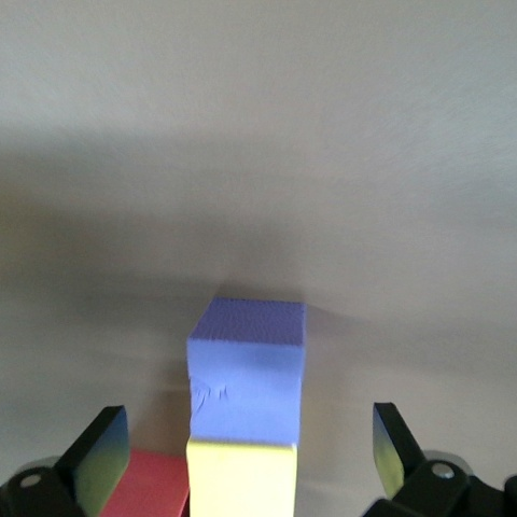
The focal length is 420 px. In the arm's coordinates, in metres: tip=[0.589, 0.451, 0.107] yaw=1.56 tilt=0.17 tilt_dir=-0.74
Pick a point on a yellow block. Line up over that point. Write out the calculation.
Yellow block: at (238, 479)
Going straight down, the gripper lands at: (265, 359)
Gap right in the picture ≈ -0.017 m
Gap up in the picture ≈ -0.076 m
Picture right, in the arm's axes = (cos(yaw), sin(yaw)) = (cos(1.56), sin(1.56)) = (0.011, 1.000)
Picture up, in the arm's axes = (-sin(yaw), cos(yaw)) = (-1.000, 0.011)
Move = gap right × picture right + gap up × picture up = -0.017 × (0.011, 1.000) + (-0.076) × (-1.000, 0.011) = (0.076, -0.018) m
New position = tip + move = (0.589, 0.451) + (0.076, -0.018) = (0.665, 0.433) m
Distance to move = √(0.076² + (-0.018)²) = 0.078 m
Lined up to begin with (within 0.02 m)? 0.078 ≥ 0.02, so no
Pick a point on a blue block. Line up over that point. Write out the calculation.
Blue block: at (246, 345)
Going straight down, the gripper lands at: (265, 359)
Gap right in the picture ≈ -0.010 m
Gap up in the picture ≈ 0.007 m
Picture right, in the arm's axes = (cos(yaw), sin(yaw)) = (cos(1.56), sin(1.56)) = (0.011, 1.000)
Picture up, in the arm's axes = (-sin(yaw), cos(yaw)) = (-1.000, 0.011)
Move = gap right × picture right + gap up × picture up = -0.010 × (0.011, 1.000) + 0.007 × (-1.000, 0.011) = (-0.007, -0.010) m
New position = tip + move = (0.589, 0.451) + (-0.007, -0.010) = (0.582, 0.441) m
Distance to move = √((-0.007)² + (-0.010)²) = 0.012 m
Lined up to begin with (within 0.02 m)? 0.012 < 0.02, so yes
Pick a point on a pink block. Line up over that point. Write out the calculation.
Pink block: at (152, 489)
Going straight down, the gripper lands at: (265, 359)
Gap right in the picture ≈ -0.085 m
Gap up in the picture ≈ -0.118 m
Picture right, in the arm's axes = (cos(yaw), sin(yaw)) = (cos(1.56), sin(1.56)) = (0.011, 1.000)
Picture up, in the arm's axes = (-sin(yaw), cos(yaw)) = (-1.000, 0.011)
Move = gap right × picture right + gap up × picture up = -0.085 × (0.011, 1.000) + (-0.118) × (-1.000, 0.011) = (0.117, -0.086) m
New position = tip + move = (0.589, 0.451) + (0.117, -0.086) = (0.706, 0.365) m
Distance to move = √(0.117² + (-0.086)²) = 0.145 m
Lined up to begin with (within 0.02 m)? 0.145 ≥ 0.02, so no
